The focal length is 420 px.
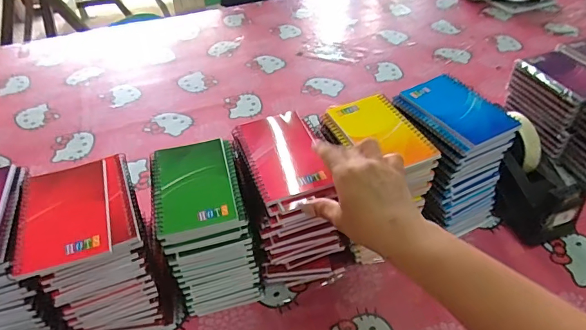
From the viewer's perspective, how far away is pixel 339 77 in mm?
902

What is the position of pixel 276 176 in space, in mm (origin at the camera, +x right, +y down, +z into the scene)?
(-18, 12, 452)

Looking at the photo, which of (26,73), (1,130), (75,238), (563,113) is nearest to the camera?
(75,238)

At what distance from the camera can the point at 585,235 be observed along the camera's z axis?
22.86 inches

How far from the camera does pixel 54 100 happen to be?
865 millimetres

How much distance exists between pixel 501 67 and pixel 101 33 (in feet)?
3.218

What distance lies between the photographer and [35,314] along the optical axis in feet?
1.442

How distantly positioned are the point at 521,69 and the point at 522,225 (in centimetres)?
28.3

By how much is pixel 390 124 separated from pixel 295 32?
0.633 metres

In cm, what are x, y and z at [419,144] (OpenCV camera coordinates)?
(14.8, -2.4, 49.1)

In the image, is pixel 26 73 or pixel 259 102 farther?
pixel 26 73

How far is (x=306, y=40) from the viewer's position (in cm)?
103.9

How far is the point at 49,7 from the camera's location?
2.106 meters

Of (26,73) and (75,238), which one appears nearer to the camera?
(75,238)

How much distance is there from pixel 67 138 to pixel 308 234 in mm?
532

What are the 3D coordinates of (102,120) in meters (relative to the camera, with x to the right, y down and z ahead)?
(-0.367, -0.085, 0.811)

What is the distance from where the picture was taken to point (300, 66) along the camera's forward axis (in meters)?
0.935

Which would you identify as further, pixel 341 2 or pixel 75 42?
pixel 341 2

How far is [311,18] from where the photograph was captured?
44.49 inches

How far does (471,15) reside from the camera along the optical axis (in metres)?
1.107

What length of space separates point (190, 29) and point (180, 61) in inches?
6.50

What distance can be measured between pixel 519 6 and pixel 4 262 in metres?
1.216

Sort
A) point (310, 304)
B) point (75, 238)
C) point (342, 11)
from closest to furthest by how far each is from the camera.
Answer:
point (75, 238)
point (310, 304)
point (342, 11)
